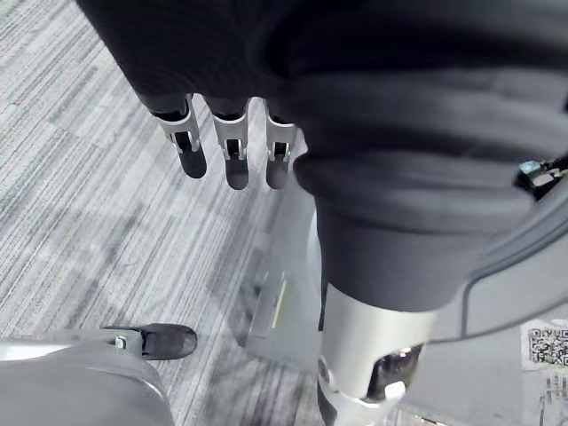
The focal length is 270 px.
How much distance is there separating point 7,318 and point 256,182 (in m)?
0.545

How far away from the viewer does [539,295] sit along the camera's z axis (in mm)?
181

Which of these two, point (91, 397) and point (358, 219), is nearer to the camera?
point (358, 219)

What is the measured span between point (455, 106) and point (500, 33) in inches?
0.44

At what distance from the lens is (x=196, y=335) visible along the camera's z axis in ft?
1.830

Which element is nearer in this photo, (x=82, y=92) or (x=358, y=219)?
(x=358, y=219)

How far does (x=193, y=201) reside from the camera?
63.1cm

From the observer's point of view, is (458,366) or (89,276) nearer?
(458,366)

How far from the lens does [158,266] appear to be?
56.6 centimetres

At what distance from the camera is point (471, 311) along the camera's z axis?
0.217m

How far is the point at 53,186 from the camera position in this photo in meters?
0.528

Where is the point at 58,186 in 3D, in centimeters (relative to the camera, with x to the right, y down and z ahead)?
(-46.1, -6.8, 53.2)

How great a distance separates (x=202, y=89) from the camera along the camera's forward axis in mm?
80

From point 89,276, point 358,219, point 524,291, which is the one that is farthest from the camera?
point 89,276

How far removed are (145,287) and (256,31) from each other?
1.959 feet

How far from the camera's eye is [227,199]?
66.7cm

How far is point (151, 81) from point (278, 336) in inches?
22.03

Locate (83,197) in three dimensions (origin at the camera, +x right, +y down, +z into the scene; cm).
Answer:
(-41.9, -4.8, 54.5)

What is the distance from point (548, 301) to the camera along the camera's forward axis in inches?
6.84

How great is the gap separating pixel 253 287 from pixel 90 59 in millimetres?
649

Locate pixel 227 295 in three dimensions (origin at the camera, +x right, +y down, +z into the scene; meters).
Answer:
(-0.143, 0.170, 0.607)

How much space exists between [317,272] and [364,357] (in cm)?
44.5

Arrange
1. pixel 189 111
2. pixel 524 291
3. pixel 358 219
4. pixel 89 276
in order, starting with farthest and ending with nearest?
pixel 89 276 > pixel 524 291 > pixel 189 111 > pixel 358 219
